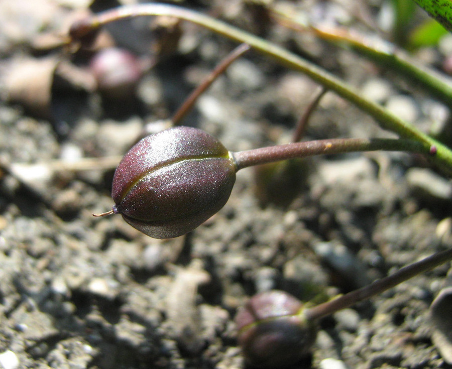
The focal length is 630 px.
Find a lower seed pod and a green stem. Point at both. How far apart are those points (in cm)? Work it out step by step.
Lower seed pod: pixel (173, 181), depth ≈ 4.8 cm
Green stem: pixel (324, 149), depth ≈ 4.9 cm
Difference in the image plane ≈ 1.2 cm
Depth difference = 4.9 - 4.8 = 0.1 cm
Total distance = sqrt(difference in the image plane^2 + depth difference^2) = sqrt(1.2^2 + 0.1^2) = 1.2 cm
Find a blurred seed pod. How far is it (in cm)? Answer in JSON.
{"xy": [116, 73], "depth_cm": 6.7}
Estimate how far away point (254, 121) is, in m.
0.070
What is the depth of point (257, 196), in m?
0.064
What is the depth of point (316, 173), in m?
0.066
